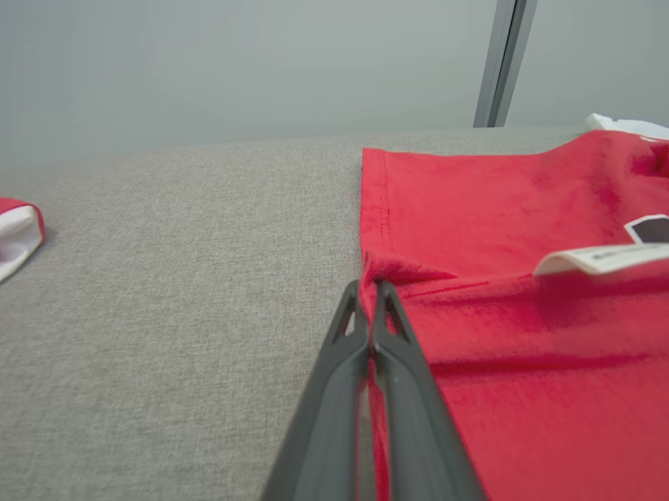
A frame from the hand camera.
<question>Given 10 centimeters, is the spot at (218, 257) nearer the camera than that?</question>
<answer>no</answer>
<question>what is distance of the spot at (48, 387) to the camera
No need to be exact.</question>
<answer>about 14 centimeters</answer>
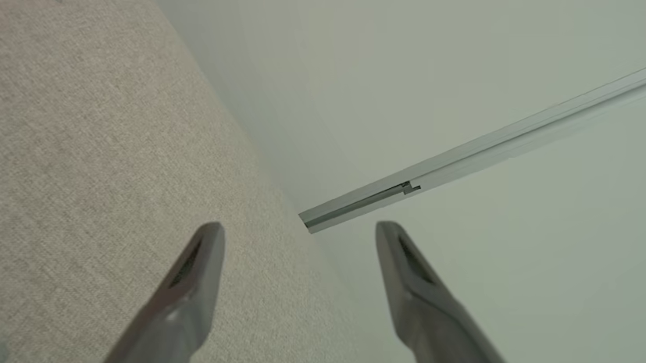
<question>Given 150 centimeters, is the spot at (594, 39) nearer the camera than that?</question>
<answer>yes</answer>
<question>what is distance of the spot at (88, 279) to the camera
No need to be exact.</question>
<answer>about 17 centimeters</answer>
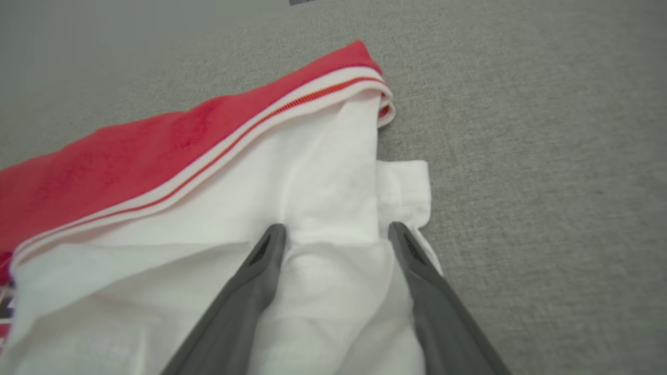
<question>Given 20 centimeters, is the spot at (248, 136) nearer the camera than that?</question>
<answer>yes</answer>
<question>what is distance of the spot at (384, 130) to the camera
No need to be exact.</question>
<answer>about 12 centimeters</answer>
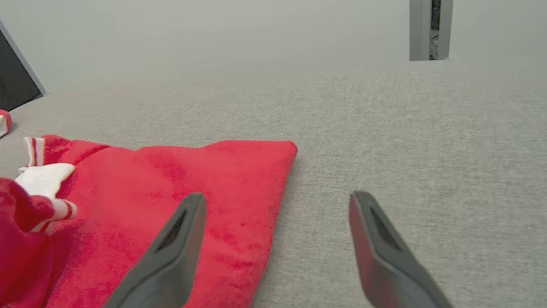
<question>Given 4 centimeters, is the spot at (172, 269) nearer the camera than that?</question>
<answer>no</answer>
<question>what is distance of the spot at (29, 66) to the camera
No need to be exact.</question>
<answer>about 96 centimeters</answer>
